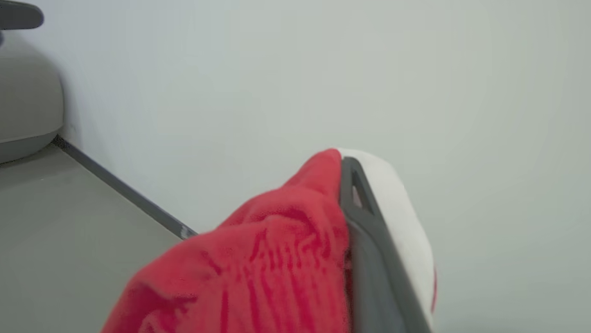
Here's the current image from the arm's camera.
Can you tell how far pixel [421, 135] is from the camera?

about 44.9 cm

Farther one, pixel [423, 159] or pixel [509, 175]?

pixel [423, 159]

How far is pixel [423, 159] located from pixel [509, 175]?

about 11.0 cm

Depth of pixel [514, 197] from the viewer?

about 37.8 cm

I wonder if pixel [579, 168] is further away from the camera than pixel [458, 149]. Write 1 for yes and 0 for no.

0

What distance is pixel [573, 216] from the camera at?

about 35.2 cm

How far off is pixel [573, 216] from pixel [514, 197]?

about 6.7 cm

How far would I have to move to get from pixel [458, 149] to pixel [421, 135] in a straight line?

about 5.4 cm

